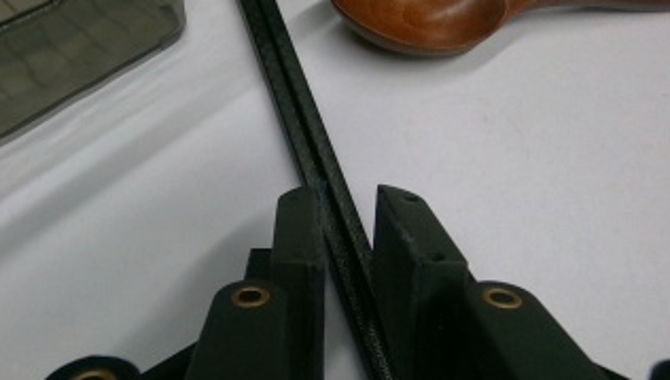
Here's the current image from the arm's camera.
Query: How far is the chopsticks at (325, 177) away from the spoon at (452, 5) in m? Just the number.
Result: 0.078
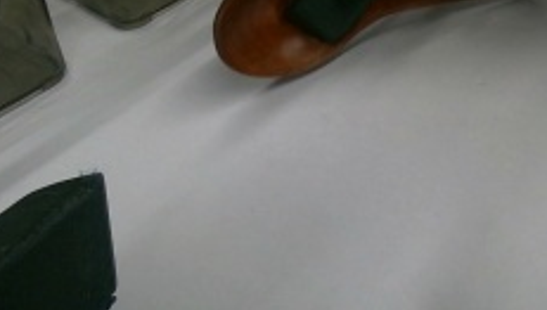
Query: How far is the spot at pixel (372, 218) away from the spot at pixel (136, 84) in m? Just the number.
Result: 0.111
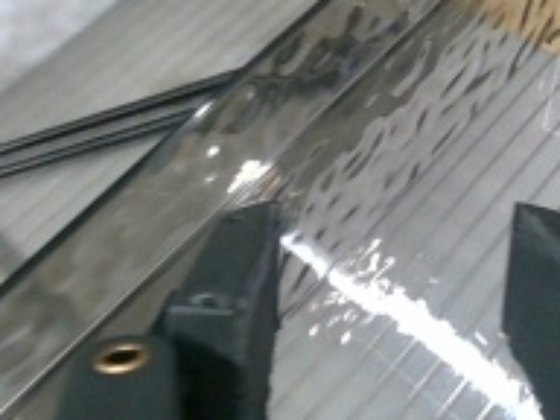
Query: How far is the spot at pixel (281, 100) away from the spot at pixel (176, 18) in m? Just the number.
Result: 0.128
